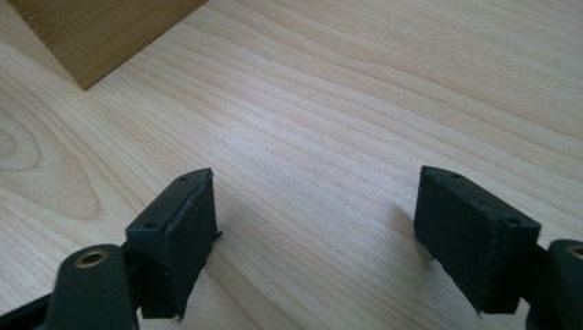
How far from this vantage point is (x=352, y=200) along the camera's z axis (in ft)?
0.357

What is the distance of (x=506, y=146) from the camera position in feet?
0.394

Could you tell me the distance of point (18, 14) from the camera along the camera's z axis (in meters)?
0.105

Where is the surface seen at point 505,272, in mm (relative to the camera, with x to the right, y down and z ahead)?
(44, 22, 61)

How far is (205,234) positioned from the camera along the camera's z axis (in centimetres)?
7.9

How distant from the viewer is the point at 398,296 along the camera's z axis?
0.092 metres

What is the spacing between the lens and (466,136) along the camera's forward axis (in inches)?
4.84

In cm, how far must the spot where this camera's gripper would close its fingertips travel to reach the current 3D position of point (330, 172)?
0.8

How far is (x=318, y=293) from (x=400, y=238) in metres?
0.034

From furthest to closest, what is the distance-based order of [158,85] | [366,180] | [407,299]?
[158,85] > [366,180] > [407,299]

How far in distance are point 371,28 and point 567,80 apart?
0.308 feet

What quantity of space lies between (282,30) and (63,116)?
11.0 cm

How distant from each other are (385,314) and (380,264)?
0.015m

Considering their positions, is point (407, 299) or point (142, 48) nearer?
point (407, 299)

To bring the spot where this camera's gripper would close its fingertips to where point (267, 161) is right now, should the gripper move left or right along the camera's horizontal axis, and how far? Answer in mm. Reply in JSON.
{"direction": "left", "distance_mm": 18}

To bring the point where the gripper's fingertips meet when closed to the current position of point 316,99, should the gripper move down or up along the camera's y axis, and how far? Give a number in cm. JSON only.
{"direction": "up", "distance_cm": 3.6}

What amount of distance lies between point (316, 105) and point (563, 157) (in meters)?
0.100

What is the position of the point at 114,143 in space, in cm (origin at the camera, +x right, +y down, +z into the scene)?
(-7.2, -0.9, 12.1)

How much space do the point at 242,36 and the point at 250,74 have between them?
0.029m

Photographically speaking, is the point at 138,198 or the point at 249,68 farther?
the point at 249,68

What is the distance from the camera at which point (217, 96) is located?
13.5 cm

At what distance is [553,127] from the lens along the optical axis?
12.5 cm

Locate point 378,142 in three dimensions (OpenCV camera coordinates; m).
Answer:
(0.036, -0.009, 0.122)

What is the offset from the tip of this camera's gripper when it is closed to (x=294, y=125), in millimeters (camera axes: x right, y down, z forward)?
(-7, -23, 14)

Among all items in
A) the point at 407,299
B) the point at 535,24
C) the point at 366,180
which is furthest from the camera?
the point at 535,24

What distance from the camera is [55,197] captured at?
10.9 cm
